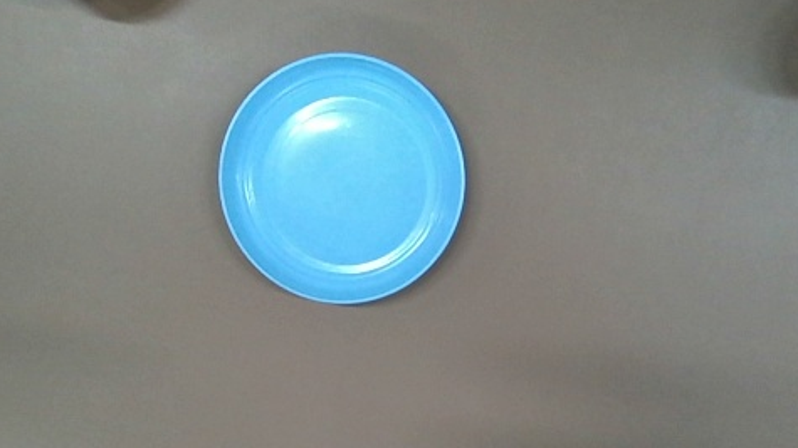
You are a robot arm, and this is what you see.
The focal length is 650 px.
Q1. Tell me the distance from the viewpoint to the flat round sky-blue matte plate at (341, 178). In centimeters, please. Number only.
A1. 54

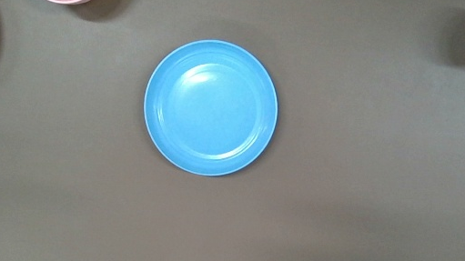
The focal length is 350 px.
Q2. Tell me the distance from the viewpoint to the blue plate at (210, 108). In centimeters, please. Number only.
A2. 54

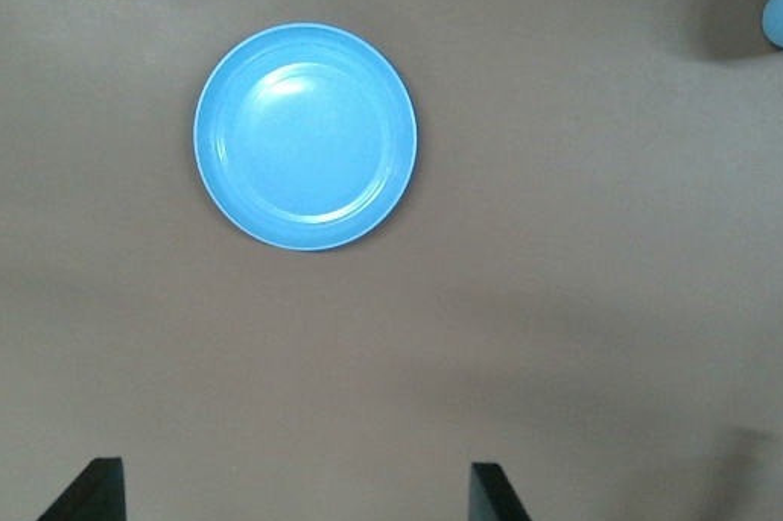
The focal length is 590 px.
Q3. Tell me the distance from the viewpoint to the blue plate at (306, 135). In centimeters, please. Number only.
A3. 54

